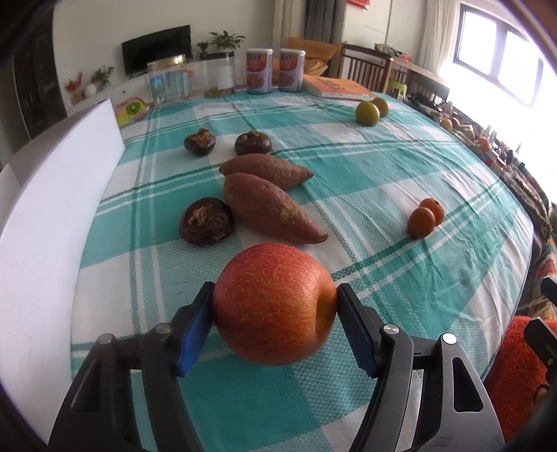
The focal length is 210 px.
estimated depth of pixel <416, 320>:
0.134m
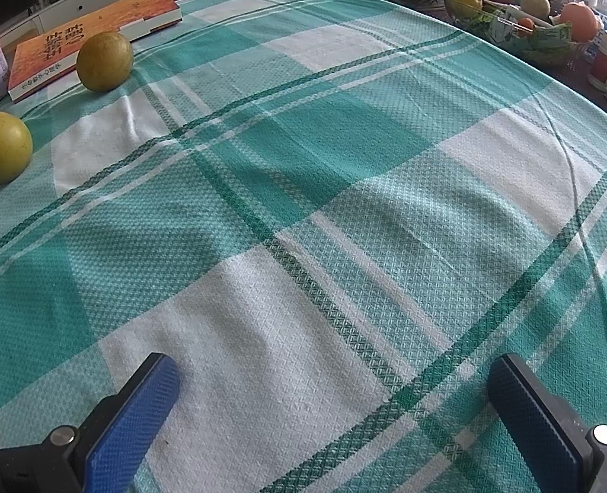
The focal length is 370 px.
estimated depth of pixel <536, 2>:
0.379m
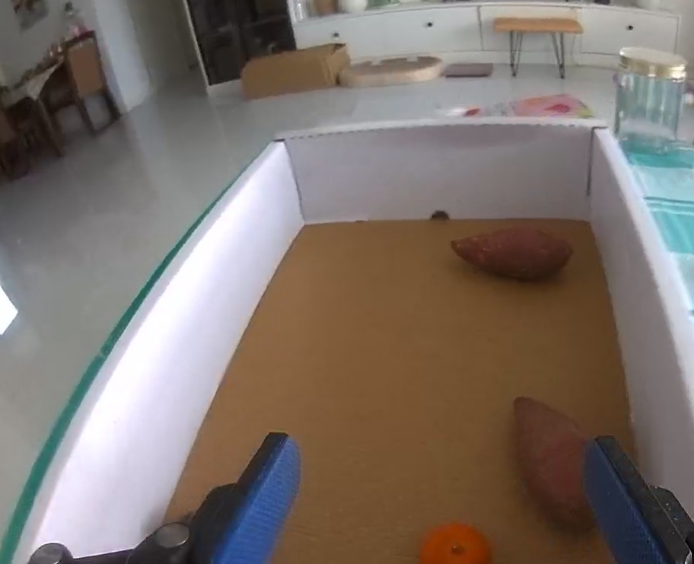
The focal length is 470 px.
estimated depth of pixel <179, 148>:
2.617m
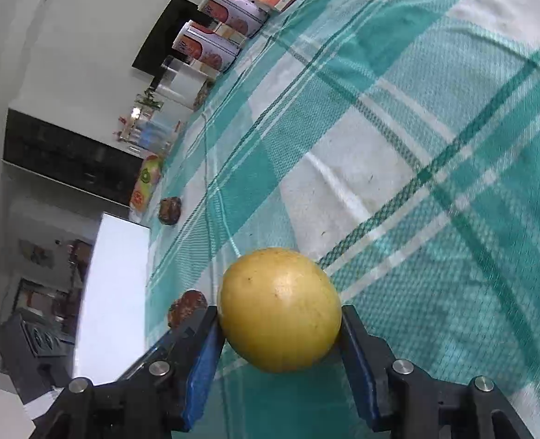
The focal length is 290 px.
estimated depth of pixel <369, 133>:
0.148m
